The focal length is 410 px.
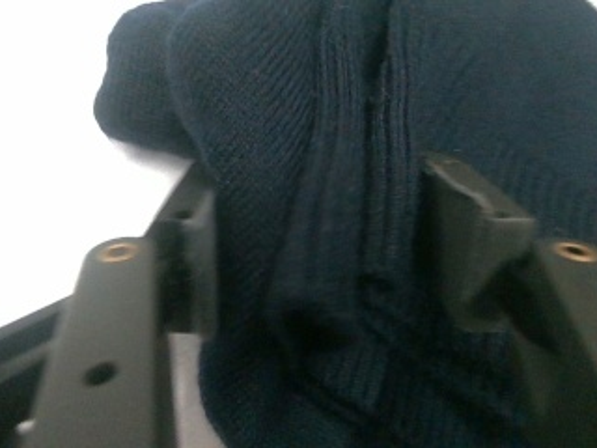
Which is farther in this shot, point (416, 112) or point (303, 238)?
point (416, 112)

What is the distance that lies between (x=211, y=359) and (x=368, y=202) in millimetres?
50

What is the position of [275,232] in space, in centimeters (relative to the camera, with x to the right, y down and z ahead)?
(-0.5, 0.2, 9.1)

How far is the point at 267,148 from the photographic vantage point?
0.09m

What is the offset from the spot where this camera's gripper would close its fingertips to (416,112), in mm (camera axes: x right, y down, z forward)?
(28, -26, 3)

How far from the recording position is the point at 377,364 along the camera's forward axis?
93 millimetres

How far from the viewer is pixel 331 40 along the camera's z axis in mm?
104

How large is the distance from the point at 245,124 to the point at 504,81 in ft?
0.30

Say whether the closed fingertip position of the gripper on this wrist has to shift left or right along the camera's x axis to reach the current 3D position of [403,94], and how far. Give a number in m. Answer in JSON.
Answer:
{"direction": "right", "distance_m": 0.023}

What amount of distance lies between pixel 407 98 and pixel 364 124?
0.045 feet

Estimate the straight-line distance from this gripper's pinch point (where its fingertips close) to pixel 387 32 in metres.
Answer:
0.05

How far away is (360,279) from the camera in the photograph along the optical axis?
0.308 feet

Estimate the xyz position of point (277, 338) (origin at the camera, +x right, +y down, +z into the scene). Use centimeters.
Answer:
(-0.5, 2.6, 9.0)

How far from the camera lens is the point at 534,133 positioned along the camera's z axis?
0.13 metres

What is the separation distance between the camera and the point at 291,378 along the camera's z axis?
0.303ft

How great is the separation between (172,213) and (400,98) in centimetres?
6.4

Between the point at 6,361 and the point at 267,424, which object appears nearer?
the point at 6,361

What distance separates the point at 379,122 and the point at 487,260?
4.3 cm

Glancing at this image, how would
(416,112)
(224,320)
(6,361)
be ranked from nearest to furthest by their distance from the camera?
1. (6,361)
2. (224,320)
3. (416,112)

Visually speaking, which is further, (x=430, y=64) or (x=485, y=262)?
(x=430, y=64)

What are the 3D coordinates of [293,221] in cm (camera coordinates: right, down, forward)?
(-0.1, -0.1, 9.2)

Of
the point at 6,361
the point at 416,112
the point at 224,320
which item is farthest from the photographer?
the point at 416,112

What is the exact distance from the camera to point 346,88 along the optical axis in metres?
0.10

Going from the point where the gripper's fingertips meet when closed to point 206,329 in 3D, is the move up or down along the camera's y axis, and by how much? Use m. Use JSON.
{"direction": "down", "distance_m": 0.026}

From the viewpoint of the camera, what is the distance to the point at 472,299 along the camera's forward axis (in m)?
0.08

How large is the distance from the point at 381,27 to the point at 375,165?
0.135 ft

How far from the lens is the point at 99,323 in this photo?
0.188ft
